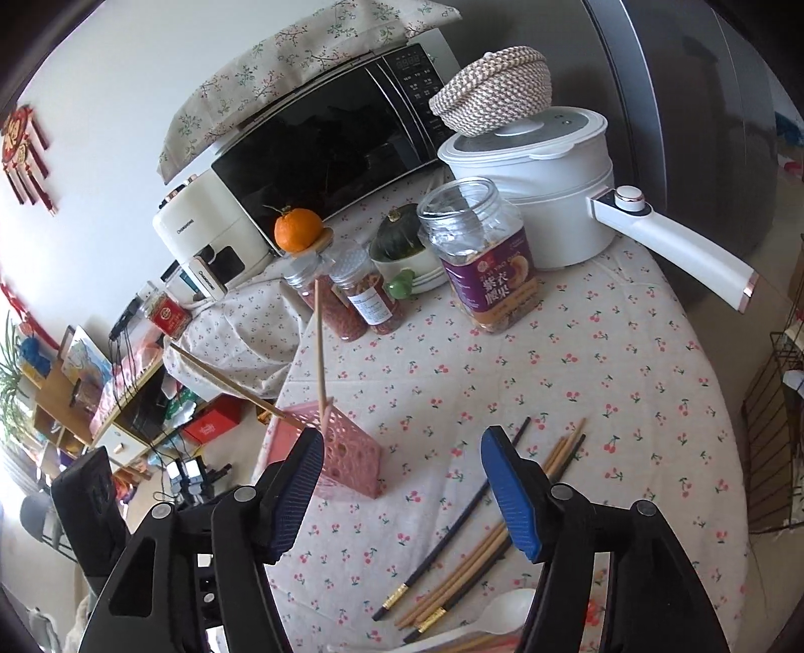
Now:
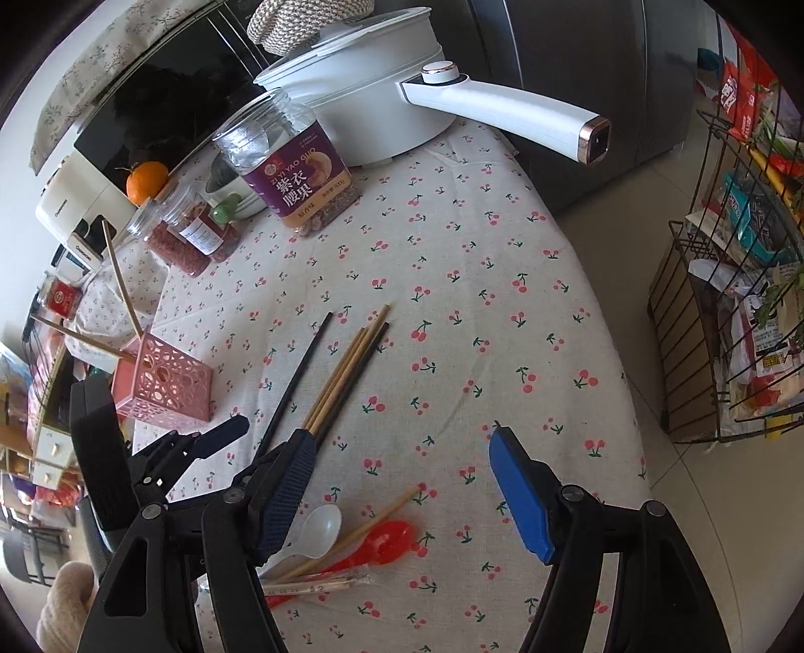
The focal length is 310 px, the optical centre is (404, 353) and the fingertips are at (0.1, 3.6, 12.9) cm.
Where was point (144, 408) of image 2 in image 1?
[320, 481]
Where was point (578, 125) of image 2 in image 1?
[742, 281]
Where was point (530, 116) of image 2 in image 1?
[705, 263]
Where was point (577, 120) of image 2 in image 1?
[741, 276]
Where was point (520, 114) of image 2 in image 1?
[697, 259]
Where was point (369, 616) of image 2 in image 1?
out of view
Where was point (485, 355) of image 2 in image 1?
[659, 468]
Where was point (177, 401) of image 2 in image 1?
[351, 477]
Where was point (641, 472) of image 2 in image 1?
[745, 553]
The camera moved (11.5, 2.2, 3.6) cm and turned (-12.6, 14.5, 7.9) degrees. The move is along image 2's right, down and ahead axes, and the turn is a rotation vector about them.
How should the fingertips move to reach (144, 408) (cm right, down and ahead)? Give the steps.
Match in image 1: (320, 481)
Lens distortion: too large to triangulate
Depth by eye: about 21.5 cm
Right of the camera: about -24.7 cm
Down from the camera: about 5.2 cm
From the fingertips = (right, down, depth) - fingertips = (-24.7, 5.2, 21.5) - (0.1, 3.6, 12.9) = (-24.8, 1.6, 8.6) cm
Between the fingers? no
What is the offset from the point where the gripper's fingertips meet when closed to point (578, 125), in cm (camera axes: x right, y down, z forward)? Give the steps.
Match in image 1: (742, 281)
Lens distortion: too large to triangulate
Depth by eye: about 13.7 cm
Right of the camera: about 11.4 cm
Down from the camera: about -14.9 cm
From the fingertips = (right, down, depth) - fingertips = (11.4, -14.9, 13.7) - (0.1, 3.6, 12.9) = (11.3, -18.5, 0.8) cm
Between the fingers? no
